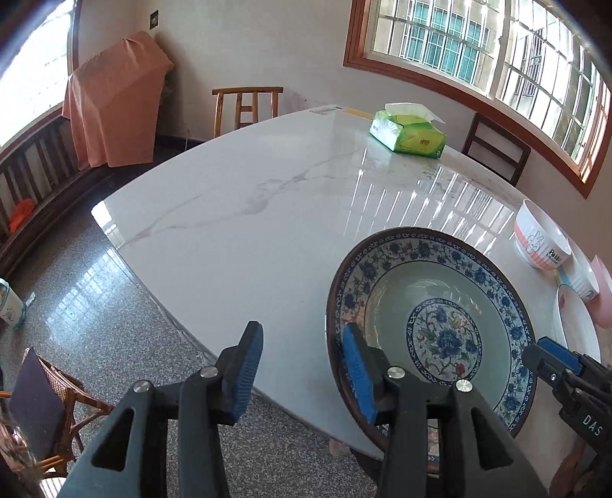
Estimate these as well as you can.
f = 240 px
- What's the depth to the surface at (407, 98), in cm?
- 82.6 centimetres
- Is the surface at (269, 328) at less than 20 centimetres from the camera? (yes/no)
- yes
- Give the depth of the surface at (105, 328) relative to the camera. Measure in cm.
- 75.3 centimetres
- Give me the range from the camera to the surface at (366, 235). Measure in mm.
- 211 millimetres
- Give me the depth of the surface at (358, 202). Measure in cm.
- 24.4 centimetres
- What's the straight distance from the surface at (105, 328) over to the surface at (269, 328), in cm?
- 107.9 centimetres
